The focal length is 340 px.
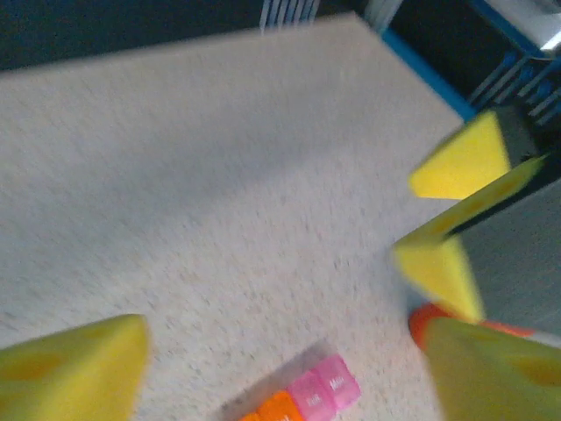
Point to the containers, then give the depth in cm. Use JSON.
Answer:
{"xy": [307, 399], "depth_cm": 28.0}

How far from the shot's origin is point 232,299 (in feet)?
1.071

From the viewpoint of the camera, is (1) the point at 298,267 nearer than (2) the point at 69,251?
No

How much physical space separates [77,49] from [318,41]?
14.74 inches

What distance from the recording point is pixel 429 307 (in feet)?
1.196

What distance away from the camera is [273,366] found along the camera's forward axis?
12.05 inches

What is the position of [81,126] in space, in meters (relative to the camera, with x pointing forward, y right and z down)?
(0.376, -0.222, -0.093)

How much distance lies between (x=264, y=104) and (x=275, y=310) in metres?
0.281

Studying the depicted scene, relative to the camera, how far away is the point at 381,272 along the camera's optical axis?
387mm

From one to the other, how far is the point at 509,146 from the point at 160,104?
0.375 m

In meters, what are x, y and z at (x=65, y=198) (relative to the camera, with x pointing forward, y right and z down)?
(0.331, -0.211, -0.011)

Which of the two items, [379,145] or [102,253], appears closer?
[102,253]

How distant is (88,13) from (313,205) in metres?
0.339

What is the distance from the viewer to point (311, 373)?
0.980ft

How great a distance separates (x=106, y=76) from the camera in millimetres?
422

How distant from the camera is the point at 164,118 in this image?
41.3 cm

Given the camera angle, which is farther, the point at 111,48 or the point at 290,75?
the point at 290,75

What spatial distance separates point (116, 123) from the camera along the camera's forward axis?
391 mm
